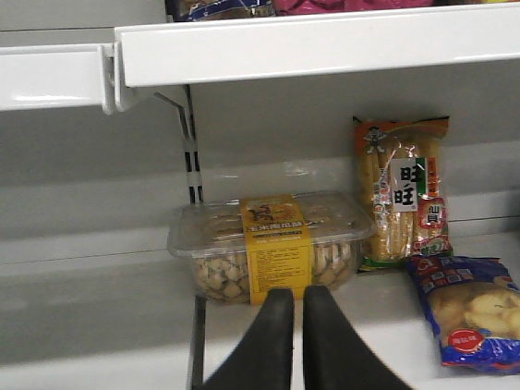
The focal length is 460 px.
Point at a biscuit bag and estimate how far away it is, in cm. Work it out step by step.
Position in the image: (397, 152)
Edge pixels: (400, 122), (404, 260)
Size in pixels = √((404 − 400)² + (260 − 122)²) = 138 px
Physical size ≈ 18.4 cm
Depth = focal length × physical size ÷ size in pixels = 460 × 18.4 ÷ 138 = 61.3 cm
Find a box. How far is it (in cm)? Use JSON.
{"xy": [206, 236], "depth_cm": 52.5}
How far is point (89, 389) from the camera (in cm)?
42.9
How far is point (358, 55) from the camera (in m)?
0.241
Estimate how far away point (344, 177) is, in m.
0.653
